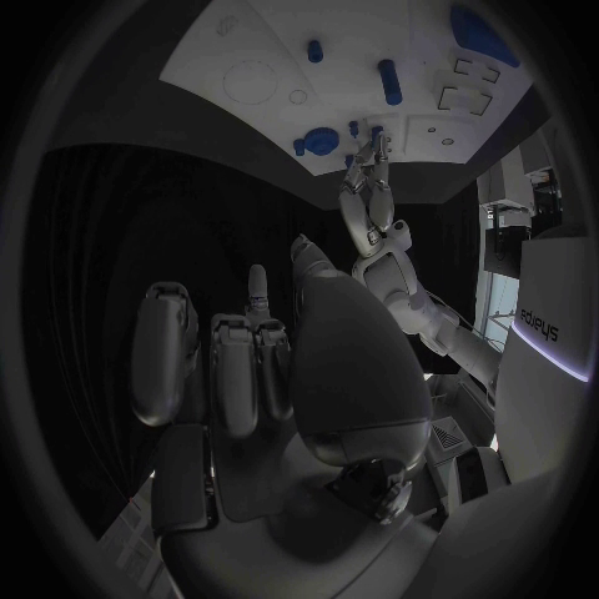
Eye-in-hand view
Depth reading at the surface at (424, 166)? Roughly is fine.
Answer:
approximately 11 in
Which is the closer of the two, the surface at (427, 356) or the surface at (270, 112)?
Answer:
the surface at (270, 112)
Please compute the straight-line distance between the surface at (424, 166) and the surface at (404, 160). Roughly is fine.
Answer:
approximately 3 in
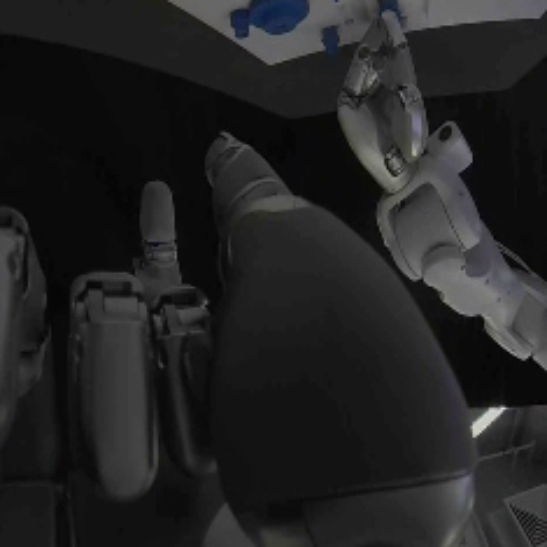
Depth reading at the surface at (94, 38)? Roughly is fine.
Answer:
approximately 10 in
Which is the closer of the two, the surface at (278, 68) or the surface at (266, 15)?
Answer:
the surface at (266, 15)
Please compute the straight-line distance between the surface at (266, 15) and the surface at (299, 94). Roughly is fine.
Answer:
approximately 15 in
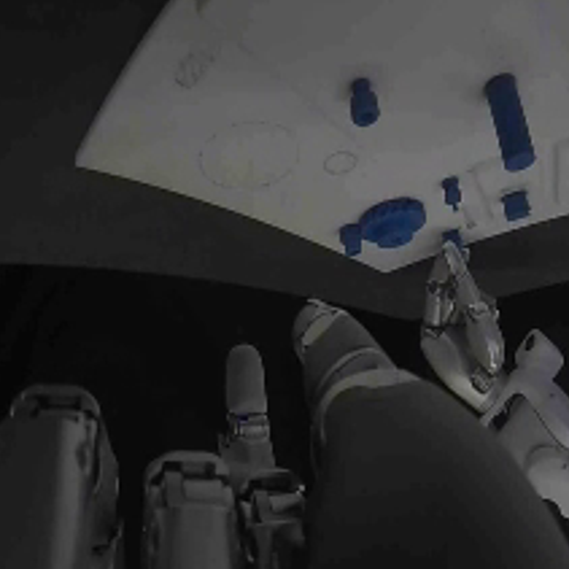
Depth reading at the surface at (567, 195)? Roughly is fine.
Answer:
approximately 11 in
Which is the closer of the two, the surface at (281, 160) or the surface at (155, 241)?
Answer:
the surface at (281, 160)
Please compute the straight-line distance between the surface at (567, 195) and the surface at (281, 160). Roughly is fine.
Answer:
approximately 11 in
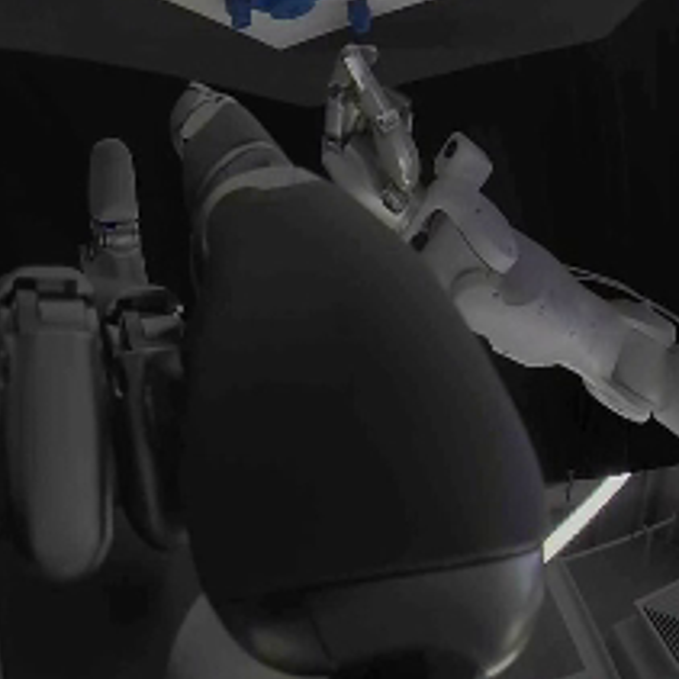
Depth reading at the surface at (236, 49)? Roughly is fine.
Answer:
approximately 16 in
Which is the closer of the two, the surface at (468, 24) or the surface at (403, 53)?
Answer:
the surface at (468, 24)
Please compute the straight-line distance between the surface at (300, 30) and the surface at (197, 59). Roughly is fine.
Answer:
approximately 5 in
